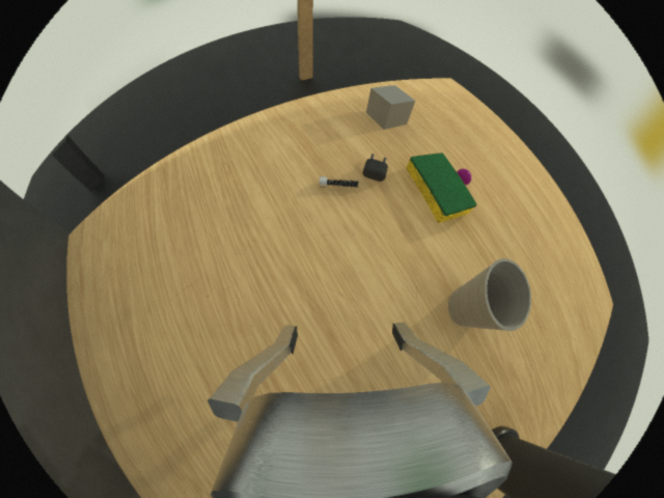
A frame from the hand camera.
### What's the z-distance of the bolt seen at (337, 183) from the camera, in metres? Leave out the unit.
0.290

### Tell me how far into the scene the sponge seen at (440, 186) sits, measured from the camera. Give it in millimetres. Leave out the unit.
279

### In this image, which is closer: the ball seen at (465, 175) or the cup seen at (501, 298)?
cup

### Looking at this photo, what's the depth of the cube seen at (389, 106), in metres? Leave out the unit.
0.305

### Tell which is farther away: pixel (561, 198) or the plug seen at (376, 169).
pixel (561, 198)

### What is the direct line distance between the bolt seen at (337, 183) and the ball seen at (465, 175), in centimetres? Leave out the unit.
20.0

